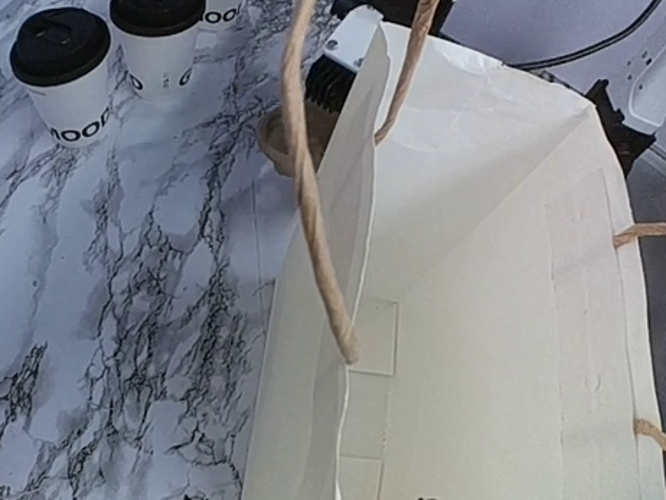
Operator: I'm trying to tell which is farther from the camera, the point at [376, 273] or the point at [526, 365]. Use a full sentence.
Robot: Out of the point at [376, 273] and the point at [526, 365], the one further from the camera is the point at [376, 273].
Operator: Checking: how far is the point at [65, 463] from my camera right now? Use a full sentence.
Robot: The distance from the camera to the point at [65, 463] is 307 millimeters.
Operator: Compare the point at [85, 170] with the point at [492, 226]: which one is closer to the camera? Use a full sentence.
Robot: Of the point at [85, 170] and the point at [492, 226], nearest the camera position is the point at [492, 226].
Operator: Range to the point at [278, 273]? Use a full sentence.
Robot: The range from the camera to the point at [278, 273] is 414 millimeters.
Operator: Please tell me the depth of the point at [216, 327] as seen from the camera. Use a full sentence.
Robot: The distance between the lens and the point at [216, 327] is 385 millimeters.
Operator: Q: distance between the point at [526, 365] and the point at [85, 170]? Use a full sentence.
Robot: The straight-line distance between the point at [526, 365] and the point at [85, 170] is 405 millimeters.
